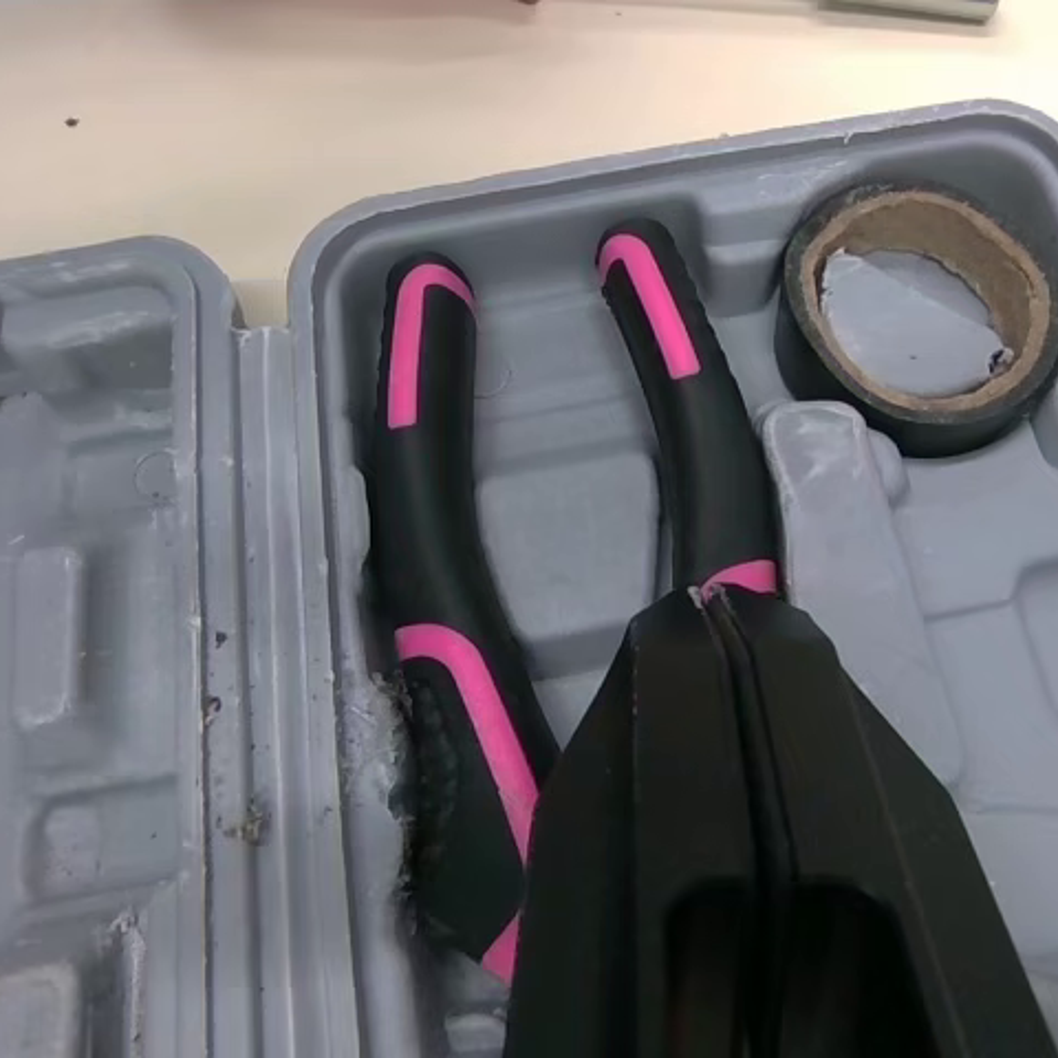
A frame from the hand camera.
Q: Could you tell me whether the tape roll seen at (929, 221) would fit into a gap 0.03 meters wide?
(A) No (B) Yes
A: A
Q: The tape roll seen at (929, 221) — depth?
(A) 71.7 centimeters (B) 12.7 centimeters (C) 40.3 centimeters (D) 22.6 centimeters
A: B
